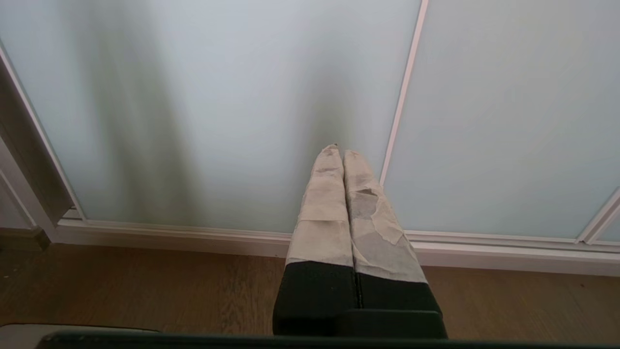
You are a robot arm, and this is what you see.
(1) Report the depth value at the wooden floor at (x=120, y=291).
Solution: Its depth is about 79.5 cm.
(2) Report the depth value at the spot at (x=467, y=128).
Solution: Its depth is about 66.2 cm.
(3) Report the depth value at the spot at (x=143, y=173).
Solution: Its depth is about 77.0 cm.
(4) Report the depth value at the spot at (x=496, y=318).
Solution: Its depth is about 81.2 cm.
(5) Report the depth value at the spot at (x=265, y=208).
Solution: Its depth is about 82.2 cm.
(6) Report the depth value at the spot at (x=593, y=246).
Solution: Its depth is about 93.7 cm.
